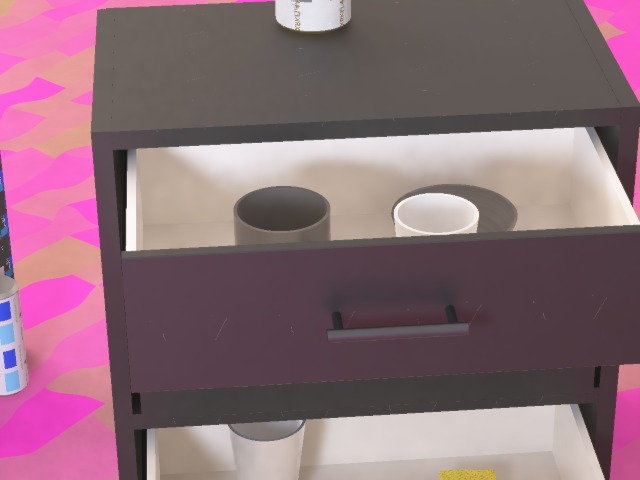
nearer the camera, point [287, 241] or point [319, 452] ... point [287, 241]
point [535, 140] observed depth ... 1.7 m
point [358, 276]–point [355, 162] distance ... 0.3 m
